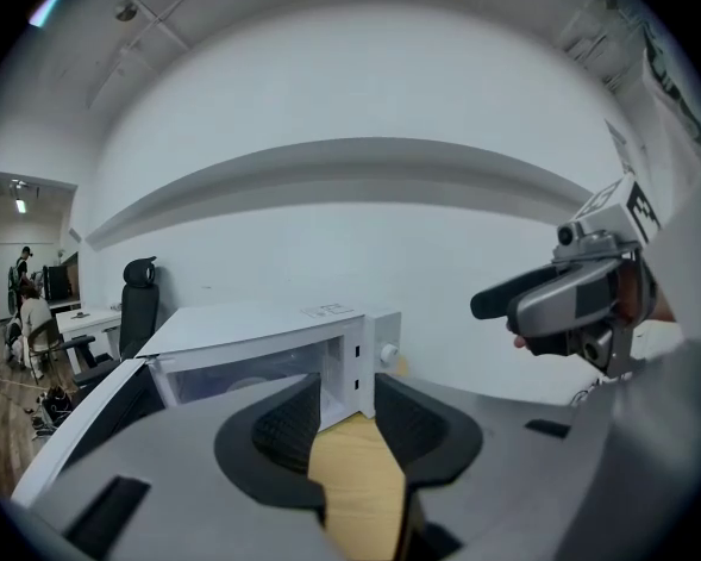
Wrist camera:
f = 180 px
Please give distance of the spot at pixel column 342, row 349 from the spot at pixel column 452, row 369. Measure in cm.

about 62 centimeters

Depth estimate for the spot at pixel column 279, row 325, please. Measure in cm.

about 27 centimeters

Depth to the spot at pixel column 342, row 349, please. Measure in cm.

about 33 centimeters

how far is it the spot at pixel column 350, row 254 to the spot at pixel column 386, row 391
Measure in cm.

about 60 centimeters

